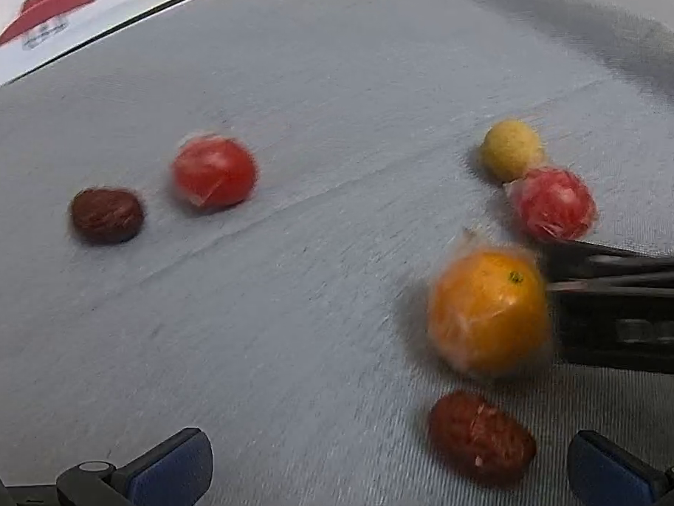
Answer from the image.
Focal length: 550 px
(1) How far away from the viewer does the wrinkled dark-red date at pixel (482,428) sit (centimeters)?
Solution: about 15.0 cm
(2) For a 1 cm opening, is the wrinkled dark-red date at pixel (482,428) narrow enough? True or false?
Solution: false
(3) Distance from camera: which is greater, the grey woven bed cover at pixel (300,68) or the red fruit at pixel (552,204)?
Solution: the grey woven bed cover
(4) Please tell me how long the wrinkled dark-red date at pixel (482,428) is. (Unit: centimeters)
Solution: about 3.3 cm
